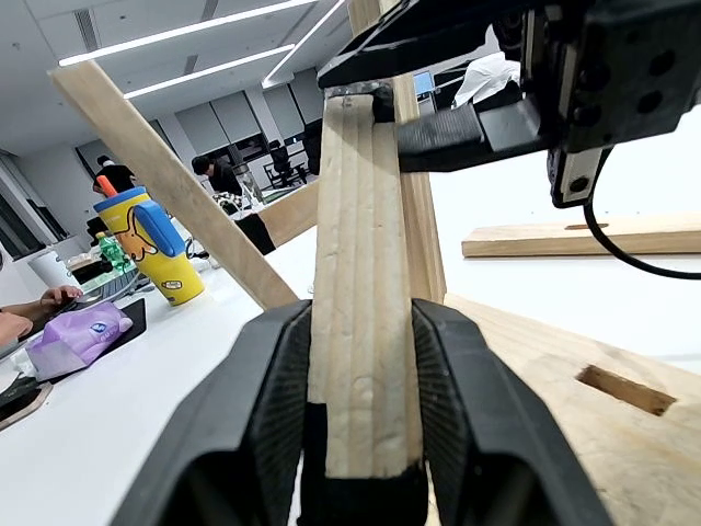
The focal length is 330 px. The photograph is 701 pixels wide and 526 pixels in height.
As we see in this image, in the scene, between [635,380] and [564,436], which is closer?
[564,436]

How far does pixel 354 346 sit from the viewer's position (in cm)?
8.7

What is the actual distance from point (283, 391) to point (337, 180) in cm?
7.4

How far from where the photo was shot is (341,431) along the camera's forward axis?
0.077 m

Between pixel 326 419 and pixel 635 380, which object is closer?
pixel 326 419

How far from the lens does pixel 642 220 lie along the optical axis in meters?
0.268

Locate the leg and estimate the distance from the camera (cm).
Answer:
(362, 273), 9.7 cm

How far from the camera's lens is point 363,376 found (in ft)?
0.272

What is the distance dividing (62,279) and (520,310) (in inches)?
53.98

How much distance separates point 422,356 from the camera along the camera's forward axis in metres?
0.079

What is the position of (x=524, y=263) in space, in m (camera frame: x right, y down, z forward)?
(0.156, -0.022, 0.312)

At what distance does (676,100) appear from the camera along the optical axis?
0.308 ft

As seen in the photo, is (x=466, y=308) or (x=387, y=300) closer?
(x=387, y=300)

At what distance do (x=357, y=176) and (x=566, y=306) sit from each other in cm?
20.8

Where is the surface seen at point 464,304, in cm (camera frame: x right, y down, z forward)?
(8.2, 1.3, 25.3)

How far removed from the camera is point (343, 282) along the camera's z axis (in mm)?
96

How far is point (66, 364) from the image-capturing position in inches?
19.62

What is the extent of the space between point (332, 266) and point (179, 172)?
0.114 metres
